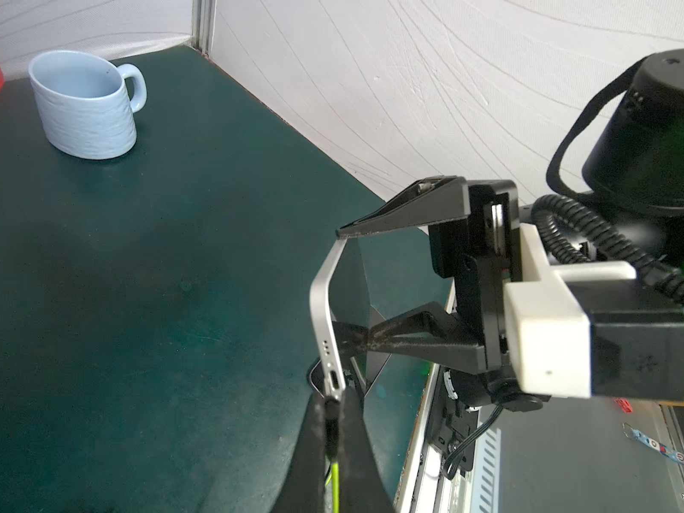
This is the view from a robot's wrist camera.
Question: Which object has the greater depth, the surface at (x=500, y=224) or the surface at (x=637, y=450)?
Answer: surface at (x=637, y=450)

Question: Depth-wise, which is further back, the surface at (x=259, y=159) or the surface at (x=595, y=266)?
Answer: surface at (x=259, y=159)

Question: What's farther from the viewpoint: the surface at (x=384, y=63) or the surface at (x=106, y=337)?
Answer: surface at (x=384, y=63)

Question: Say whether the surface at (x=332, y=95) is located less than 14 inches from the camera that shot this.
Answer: No.

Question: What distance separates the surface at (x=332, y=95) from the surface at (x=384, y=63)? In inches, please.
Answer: 4.8

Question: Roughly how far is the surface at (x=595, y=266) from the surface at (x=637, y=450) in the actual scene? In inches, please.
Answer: 27.2

